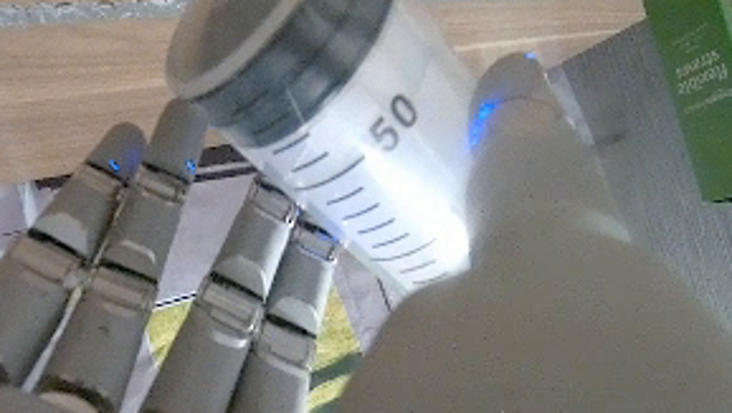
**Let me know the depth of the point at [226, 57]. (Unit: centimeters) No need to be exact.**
11 cm

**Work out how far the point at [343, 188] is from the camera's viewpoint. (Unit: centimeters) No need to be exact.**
13 cm

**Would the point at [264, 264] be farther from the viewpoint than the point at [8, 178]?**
no

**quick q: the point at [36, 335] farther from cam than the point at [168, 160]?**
no

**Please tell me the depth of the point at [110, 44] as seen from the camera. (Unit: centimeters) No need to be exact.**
32 cm

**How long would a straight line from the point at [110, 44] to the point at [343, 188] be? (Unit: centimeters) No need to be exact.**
25 cm

